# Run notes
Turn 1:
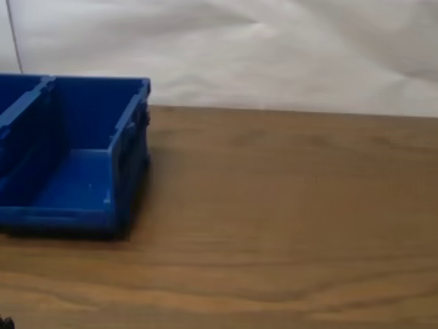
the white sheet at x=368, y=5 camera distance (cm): 52.9
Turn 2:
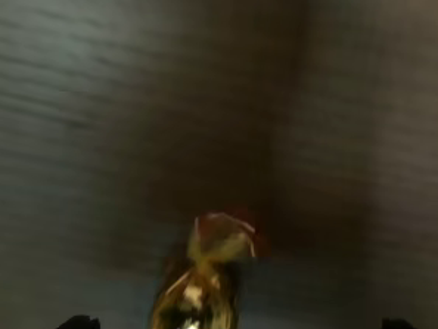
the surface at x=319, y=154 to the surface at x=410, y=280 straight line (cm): 4.5
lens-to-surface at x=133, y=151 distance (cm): 12.2
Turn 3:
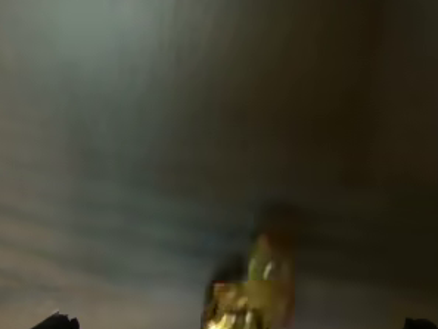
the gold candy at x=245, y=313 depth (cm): 13.0
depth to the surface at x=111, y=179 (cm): 13.6
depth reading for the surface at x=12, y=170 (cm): 13.8
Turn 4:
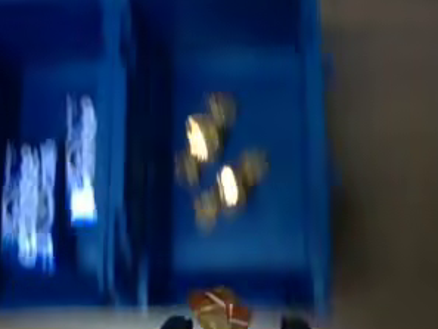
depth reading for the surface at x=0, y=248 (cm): 28.4
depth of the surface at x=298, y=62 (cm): 30.5
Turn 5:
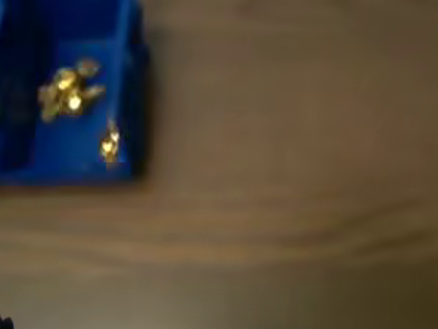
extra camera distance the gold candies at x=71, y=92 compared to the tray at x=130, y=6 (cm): 5.4
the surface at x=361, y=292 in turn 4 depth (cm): 27.4
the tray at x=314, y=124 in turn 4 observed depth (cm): 21.2
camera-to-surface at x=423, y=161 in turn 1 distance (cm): 51.3
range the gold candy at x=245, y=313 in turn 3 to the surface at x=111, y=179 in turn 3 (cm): 5.2
